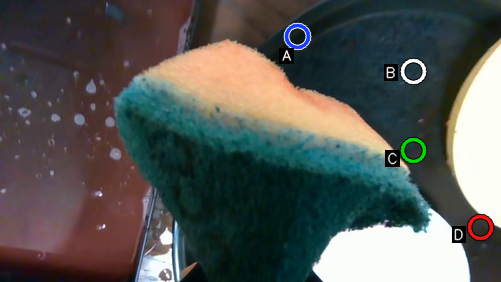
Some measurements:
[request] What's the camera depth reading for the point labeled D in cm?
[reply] Around 22.1 cm.
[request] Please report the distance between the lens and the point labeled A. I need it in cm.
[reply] Around 16.5 cm.
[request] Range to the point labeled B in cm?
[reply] Around 19.0 cm.
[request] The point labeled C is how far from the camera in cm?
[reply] Around 19.9 cm.
